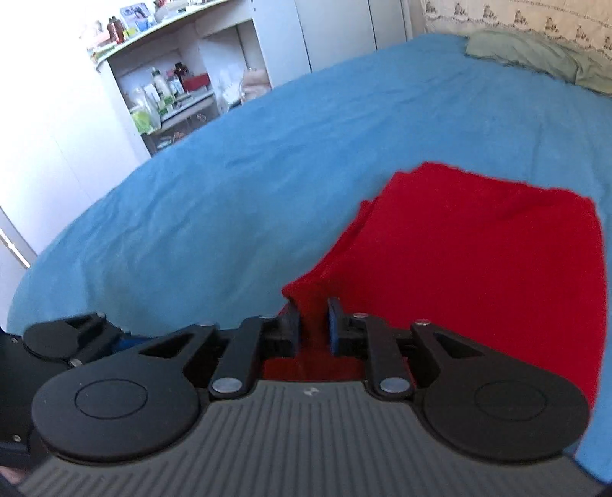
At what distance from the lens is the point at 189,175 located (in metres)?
0.341

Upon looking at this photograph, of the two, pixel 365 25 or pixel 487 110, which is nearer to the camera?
pixel 487 110

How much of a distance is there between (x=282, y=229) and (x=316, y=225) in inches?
1.14

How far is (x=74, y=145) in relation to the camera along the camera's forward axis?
0.808 m

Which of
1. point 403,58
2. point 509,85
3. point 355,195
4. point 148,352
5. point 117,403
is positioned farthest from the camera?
point 403,58

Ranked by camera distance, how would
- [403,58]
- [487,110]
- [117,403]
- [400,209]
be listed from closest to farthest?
1. [117,403]
2. [400,209]
3. [487,110]
4. [403,58]

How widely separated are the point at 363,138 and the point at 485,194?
0.180 metres

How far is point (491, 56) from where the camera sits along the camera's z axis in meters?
0.629

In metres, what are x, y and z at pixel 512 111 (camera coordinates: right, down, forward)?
(0.340, -0.218, 0.346)

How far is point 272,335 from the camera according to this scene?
0.088m

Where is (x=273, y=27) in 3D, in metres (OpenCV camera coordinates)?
(-0.108, -0.649, 0.675)

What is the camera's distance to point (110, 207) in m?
0.338

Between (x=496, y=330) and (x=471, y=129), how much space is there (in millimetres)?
294

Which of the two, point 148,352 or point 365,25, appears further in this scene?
point 365,25

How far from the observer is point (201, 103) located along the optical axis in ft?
2.993

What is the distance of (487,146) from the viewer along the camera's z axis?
276 millimetres

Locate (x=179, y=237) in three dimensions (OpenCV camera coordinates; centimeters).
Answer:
(-12.6, -0.4, 25.5)

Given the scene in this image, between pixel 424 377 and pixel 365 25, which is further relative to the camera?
pixel 365 25

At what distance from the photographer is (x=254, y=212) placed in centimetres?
26.0

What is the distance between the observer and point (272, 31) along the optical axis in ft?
2.229

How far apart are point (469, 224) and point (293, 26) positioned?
0.902 m

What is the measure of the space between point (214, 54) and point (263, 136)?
2.586 feet

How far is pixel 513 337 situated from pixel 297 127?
1.206ft
